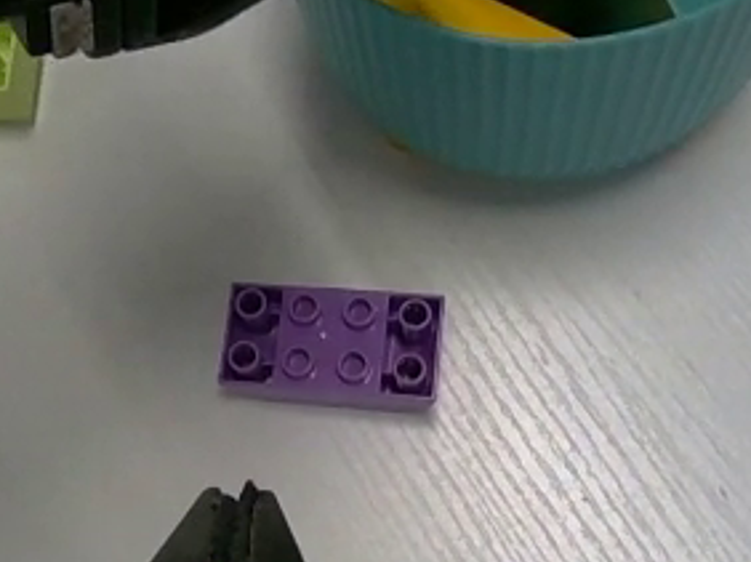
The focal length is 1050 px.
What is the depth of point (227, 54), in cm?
35.2
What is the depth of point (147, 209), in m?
0.343
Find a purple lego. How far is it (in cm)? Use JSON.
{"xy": [320, 344], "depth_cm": 30.1}
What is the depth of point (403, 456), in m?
0.309
